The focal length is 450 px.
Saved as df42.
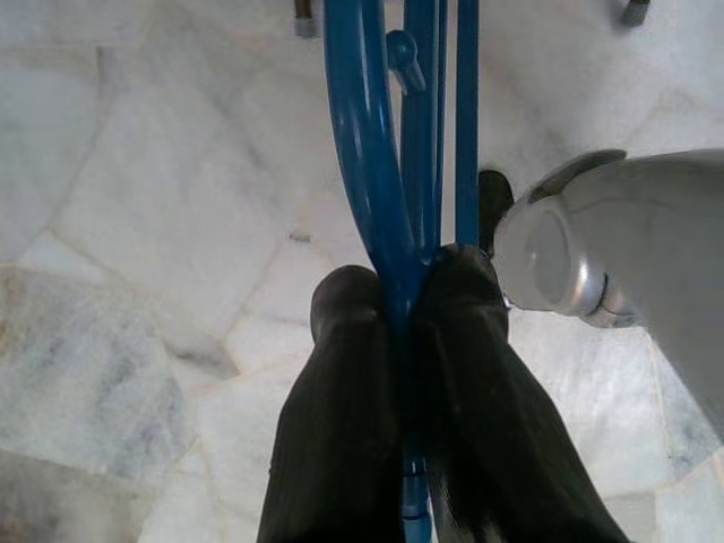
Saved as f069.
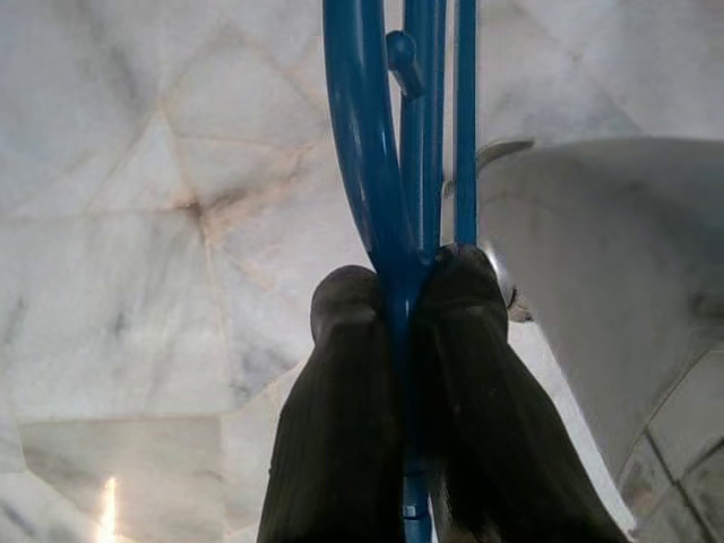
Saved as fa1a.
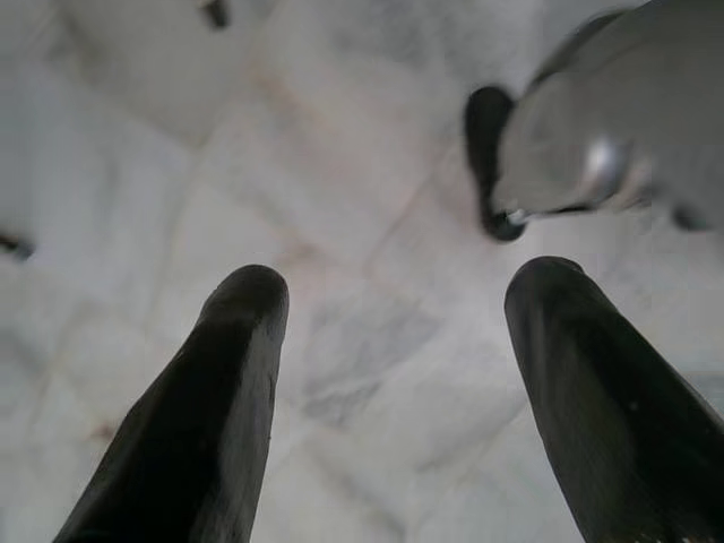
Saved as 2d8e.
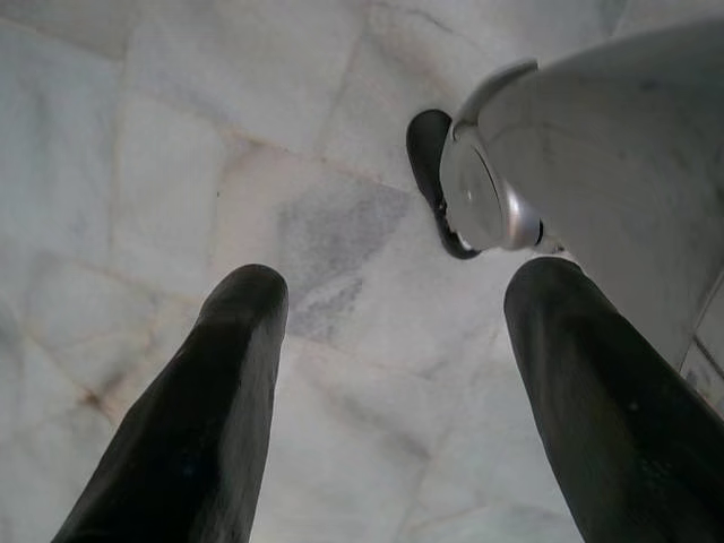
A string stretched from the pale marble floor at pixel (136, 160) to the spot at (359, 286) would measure 13.1 in.
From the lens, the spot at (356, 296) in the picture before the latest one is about 24.5 in away.
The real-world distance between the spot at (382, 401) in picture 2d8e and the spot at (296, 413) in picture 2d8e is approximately 5.1 in.
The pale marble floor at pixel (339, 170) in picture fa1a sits 22.6 in from the camera.
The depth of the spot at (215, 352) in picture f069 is 26.4 in.
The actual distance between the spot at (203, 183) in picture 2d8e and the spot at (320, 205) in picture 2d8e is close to 6.1 in.
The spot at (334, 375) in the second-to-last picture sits 26.3 in from the camera.
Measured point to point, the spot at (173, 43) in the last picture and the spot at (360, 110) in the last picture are 9.4 in apart.
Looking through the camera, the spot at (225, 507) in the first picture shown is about 29.1 in away.
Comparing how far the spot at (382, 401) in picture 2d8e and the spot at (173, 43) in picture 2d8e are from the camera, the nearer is the spot at (173, 43) in picture 2d8e.
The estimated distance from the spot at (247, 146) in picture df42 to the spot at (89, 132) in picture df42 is 9.3 in.
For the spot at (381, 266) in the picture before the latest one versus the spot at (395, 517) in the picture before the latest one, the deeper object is the spot at (395, 517) in the picture before the latest one.
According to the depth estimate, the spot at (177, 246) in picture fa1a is 24.6 in from the camera.
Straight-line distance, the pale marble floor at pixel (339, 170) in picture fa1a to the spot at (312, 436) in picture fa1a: 16.1 in.
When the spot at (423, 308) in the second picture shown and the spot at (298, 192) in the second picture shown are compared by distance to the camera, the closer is the spot at (423, 308) in the second picture shown.
